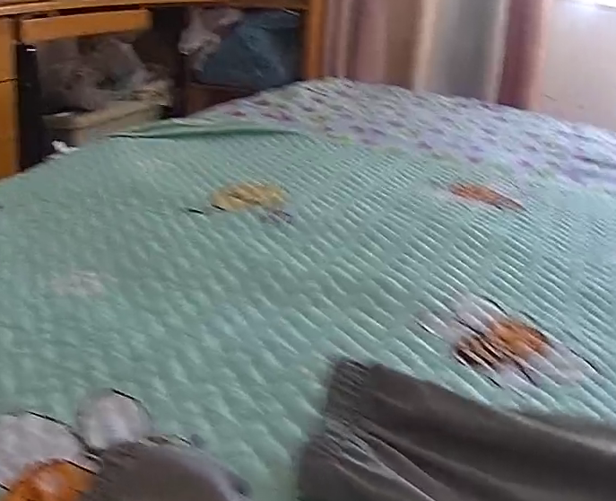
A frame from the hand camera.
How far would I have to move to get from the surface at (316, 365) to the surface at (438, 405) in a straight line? 0.100 m
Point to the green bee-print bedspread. (222, 283)
